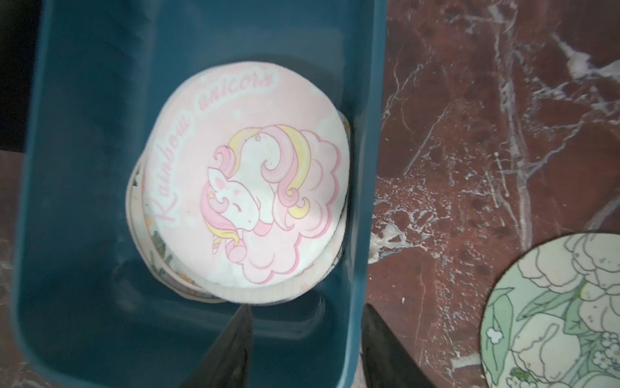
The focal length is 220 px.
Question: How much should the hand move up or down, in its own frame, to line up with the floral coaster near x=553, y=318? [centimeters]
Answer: 7.8 centimeters down

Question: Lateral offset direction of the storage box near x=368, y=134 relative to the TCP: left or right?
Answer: right

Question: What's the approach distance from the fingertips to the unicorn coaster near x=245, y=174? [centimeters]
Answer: 10.7 centimeters

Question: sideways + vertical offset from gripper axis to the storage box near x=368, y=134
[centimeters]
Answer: 3.7 centimeters to the right; 5.8 centimeters up

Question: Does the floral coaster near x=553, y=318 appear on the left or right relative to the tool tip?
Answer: right

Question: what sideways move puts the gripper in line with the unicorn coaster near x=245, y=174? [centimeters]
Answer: 5.1 centimeters to the left

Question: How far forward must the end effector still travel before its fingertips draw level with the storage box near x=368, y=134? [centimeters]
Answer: 6.8 centimeters

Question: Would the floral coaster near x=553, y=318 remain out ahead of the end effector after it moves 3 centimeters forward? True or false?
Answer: true

